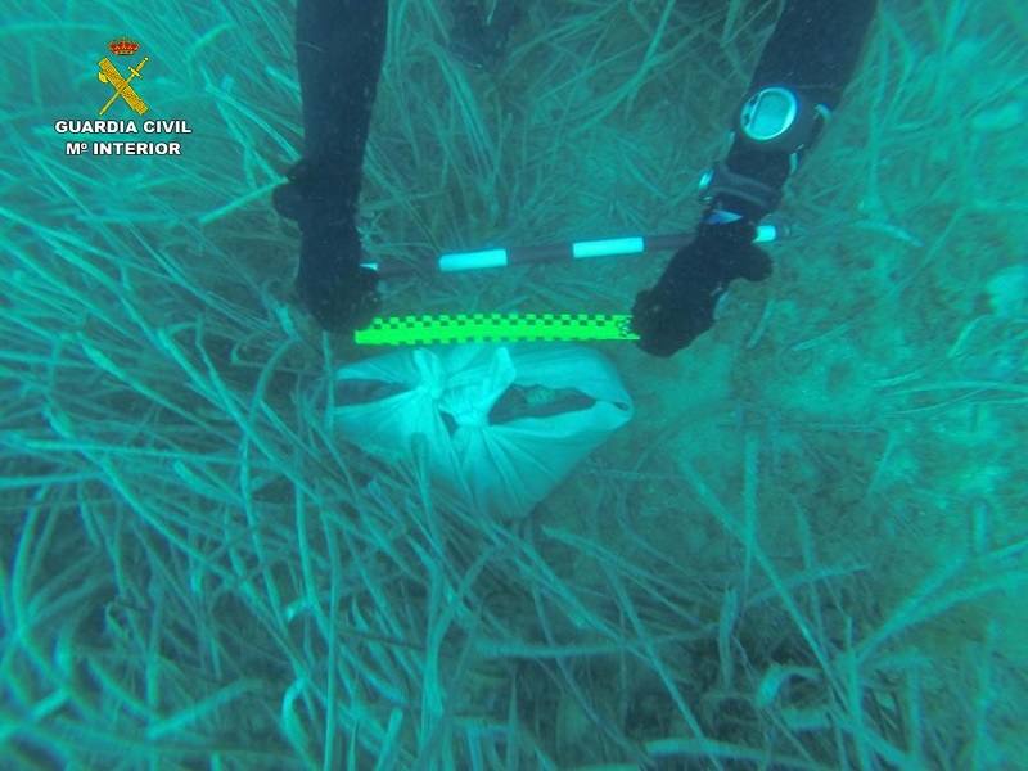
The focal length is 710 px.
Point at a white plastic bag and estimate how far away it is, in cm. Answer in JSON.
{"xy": [483, 414], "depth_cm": 105.5}
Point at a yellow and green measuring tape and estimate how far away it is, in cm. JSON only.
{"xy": [495, 328], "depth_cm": 103.9}
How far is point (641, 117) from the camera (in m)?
1.282
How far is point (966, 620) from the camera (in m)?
0.909
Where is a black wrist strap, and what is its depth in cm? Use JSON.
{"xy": [740, 193], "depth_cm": 91.9}
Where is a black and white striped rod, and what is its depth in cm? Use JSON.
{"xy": [566, 253], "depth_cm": 104.9}
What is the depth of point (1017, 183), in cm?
106.2
